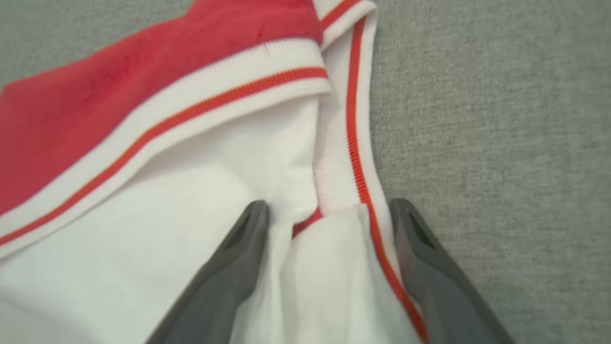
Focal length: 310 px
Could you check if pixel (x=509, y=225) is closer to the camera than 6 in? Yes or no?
yes

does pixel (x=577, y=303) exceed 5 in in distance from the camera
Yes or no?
no

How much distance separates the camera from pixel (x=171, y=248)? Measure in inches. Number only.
4.2

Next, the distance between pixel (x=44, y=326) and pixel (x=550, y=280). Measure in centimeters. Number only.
16.6

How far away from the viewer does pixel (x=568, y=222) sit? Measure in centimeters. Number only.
7.9

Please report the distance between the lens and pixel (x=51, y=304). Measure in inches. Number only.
4.4

